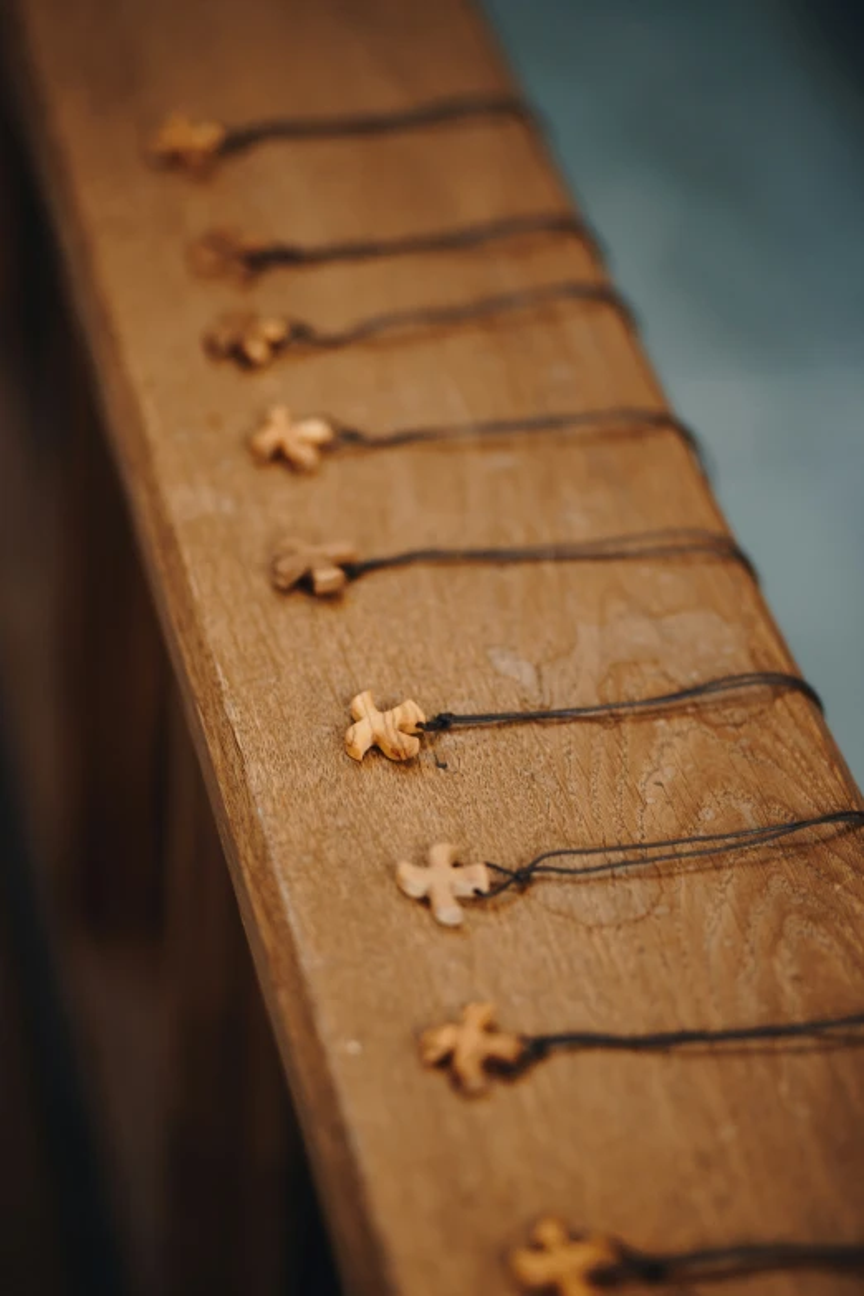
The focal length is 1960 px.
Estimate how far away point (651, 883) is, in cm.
46.5
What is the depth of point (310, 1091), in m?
0.435
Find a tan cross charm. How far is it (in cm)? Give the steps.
Pixel: (472, 1048)
Endpoints: (421, 1051), (525, 1043)
Size in pixels = √((525 - 421)² + (1051 - 1043)²) = 104 px
Actual size ≈ 2.3 cm
Distance from the camera = focal length · actual size / size in pixels = 1960 · 2.3 / 104 = 43.3 cm
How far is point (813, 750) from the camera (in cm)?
49.6
